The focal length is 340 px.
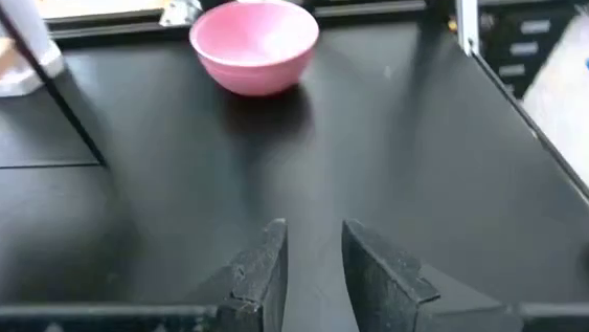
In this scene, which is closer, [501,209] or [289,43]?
[501,209]

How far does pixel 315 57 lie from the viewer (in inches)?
19.61

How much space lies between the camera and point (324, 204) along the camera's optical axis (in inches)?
13.09

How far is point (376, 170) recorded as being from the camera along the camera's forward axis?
0.360 m

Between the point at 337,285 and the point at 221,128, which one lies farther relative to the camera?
the point at 221,128

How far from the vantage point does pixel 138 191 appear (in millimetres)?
344

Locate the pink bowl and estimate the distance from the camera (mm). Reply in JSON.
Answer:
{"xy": [255, 45], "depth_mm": 465}

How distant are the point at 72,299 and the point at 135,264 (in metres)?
0.055

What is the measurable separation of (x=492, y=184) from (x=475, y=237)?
2.76 inches

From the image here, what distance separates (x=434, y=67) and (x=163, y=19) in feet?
1.371

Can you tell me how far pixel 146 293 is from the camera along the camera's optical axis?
0.906 feet

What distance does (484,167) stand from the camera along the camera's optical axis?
36.2 centimetres

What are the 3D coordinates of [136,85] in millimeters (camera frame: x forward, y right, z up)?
(459, -217, 110)

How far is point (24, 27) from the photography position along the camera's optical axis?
1.377 feet

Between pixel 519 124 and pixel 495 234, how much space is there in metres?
0.170

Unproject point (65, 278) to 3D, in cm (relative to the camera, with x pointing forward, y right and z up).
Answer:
(28.4, -20.0, -9.8)

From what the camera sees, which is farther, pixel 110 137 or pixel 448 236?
pixel 110 137

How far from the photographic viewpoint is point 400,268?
7.1 cm
